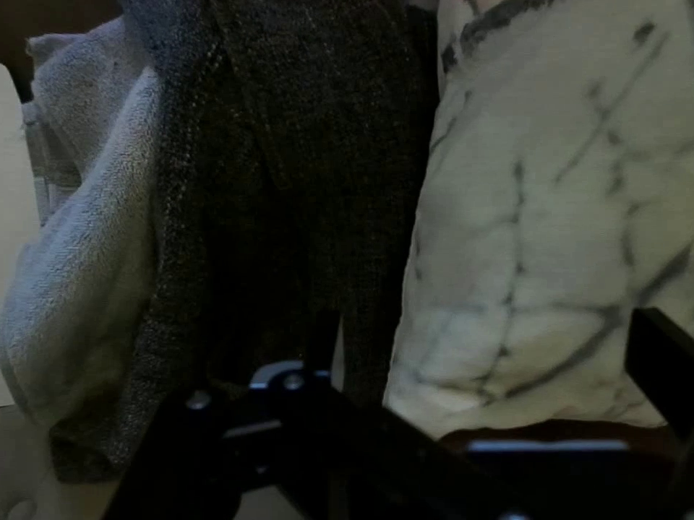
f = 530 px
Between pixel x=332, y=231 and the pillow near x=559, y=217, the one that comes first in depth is the pillow near x=559, y=217.
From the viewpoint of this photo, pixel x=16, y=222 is 445 millimeters away.
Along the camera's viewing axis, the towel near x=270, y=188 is 359 millimeters out.
